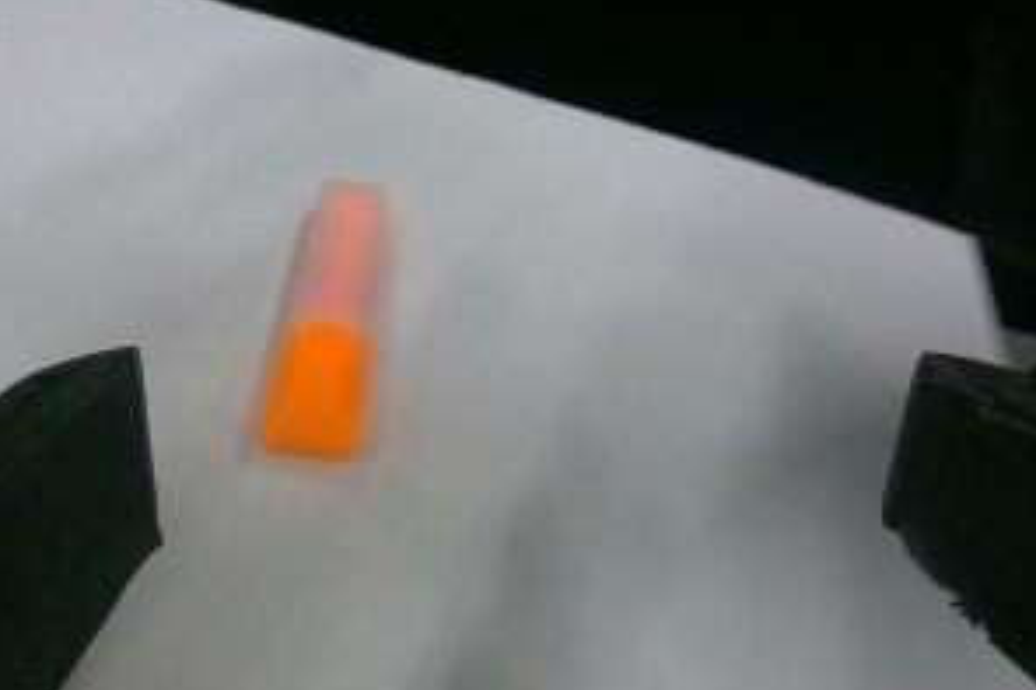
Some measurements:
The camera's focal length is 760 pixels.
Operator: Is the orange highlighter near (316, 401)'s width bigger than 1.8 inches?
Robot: No
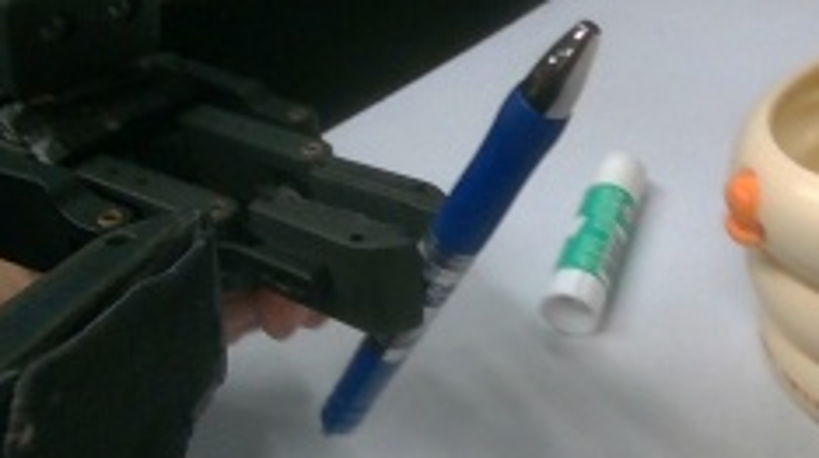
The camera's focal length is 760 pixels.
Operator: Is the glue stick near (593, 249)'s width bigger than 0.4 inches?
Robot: Yes
